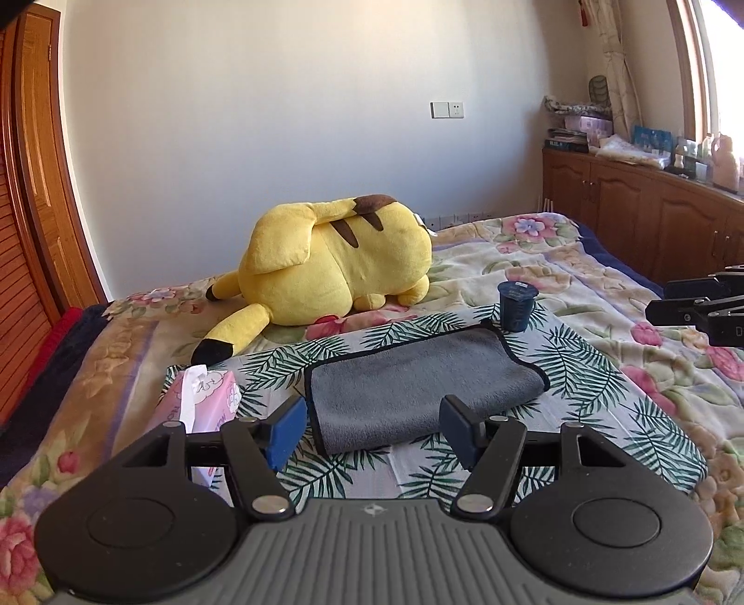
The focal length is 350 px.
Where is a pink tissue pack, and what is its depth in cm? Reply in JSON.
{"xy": [202, 398], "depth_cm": 37.0}
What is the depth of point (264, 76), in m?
1.178
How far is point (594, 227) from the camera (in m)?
1.380
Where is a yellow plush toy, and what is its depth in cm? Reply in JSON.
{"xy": [314, 261], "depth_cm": 59.8}
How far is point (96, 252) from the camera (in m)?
1.342
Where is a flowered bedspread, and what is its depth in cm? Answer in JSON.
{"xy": [115, 374], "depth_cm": 49.2}
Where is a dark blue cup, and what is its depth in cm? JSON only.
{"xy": [517, 295], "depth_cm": 50.3}
